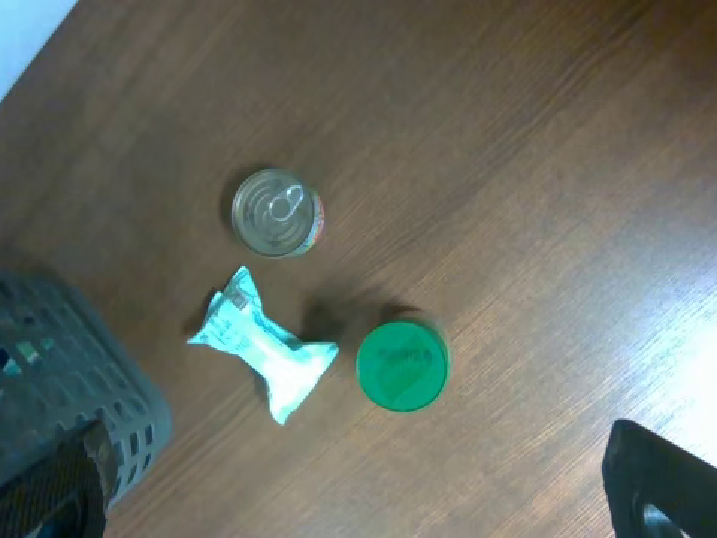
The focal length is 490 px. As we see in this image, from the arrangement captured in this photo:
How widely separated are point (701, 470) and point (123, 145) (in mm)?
522

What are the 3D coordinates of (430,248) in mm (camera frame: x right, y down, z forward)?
(63, -18, 423)

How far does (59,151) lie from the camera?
0.50 metres

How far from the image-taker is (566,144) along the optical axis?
39.8 cm

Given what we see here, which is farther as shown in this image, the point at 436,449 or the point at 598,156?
the point at 436,449

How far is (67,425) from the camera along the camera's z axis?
352 mm

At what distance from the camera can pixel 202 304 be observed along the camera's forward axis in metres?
0.47

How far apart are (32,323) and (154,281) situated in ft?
0.35

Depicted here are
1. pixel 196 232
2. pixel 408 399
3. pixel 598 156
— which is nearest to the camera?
pixel 408 399

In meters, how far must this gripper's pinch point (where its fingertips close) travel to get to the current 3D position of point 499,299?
0.34

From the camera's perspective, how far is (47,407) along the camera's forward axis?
347 millimetres

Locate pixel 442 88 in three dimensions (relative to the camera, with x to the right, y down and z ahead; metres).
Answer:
(0.073, -0.156, 0.418)

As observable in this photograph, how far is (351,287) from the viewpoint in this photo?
437 mm

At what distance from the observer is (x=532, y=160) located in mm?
404

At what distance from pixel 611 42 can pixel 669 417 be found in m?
0.31

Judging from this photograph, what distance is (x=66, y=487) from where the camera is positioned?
3.16 inches

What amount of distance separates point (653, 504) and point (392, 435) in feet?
1.22

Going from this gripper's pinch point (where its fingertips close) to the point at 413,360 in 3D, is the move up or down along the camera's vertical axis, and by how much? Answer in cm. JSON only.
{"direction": "down", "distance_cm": 3.1}

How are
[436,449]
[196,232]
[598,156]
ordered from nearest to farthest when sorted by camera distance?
[598,156]
[436,449]
[196,232]

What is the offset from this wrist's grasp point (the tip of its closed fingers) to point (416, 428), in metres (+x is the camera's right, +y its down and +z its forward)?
(0.051, 0.106, 0.334)

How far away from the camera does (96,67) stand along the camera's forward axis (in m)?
0.49

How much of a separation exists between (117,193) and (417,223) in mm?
300

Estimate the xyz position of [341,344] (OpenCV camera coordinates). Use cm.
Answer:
(-1.5, 6.8, 44.0)

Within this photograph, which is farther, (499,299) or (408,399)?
(499,299)

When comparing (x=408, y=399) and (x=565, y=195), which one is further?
(x=565, y=195)

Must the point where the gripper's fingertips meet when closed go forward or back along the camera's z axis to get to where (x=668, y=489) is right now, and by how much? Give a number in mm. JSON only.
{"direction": "back", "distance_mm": 21}

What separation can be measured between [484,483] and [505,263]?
0.19 metres
